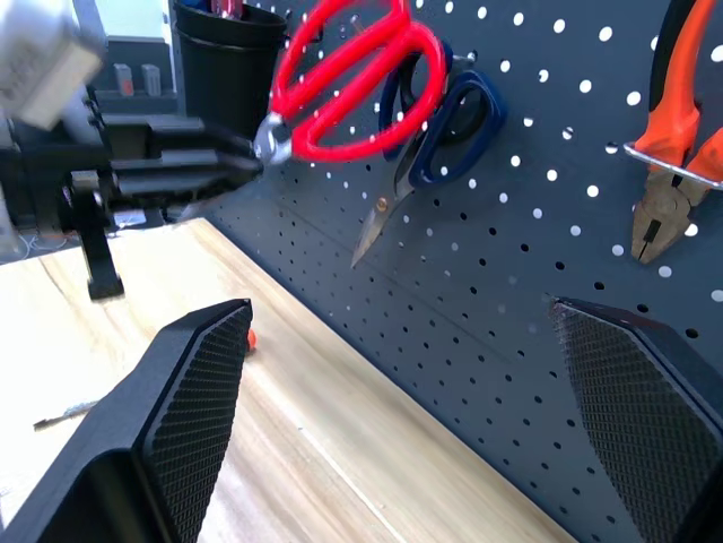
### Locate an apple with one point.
I don't see an apple.

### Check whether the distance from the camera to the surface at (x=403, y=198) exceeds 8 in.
Yes

